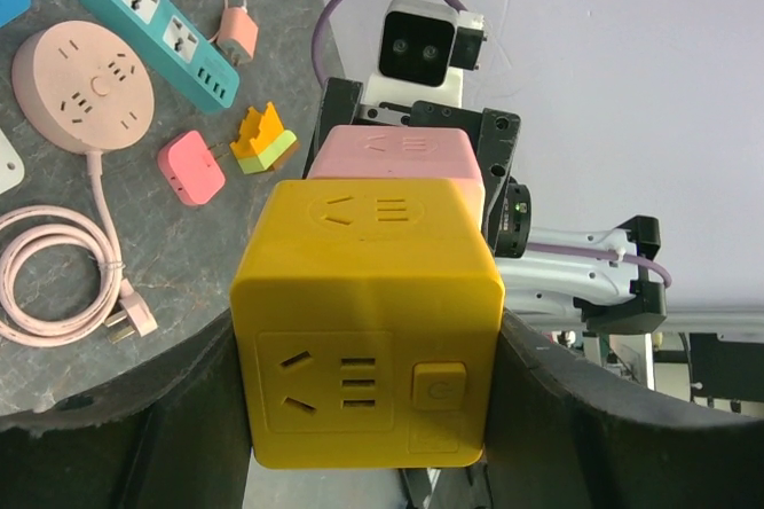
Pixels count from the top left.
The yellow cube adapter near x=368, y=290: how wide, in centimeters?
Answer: 5.4 cm
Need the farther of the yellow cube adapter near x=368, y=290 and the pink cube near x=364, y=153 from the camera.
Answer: The pink cube
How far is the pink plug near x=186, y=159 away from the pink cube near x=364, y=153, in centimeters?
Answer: 35.5 cm
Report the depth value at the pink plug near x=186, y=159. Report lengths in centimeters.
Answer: 47.9 cm
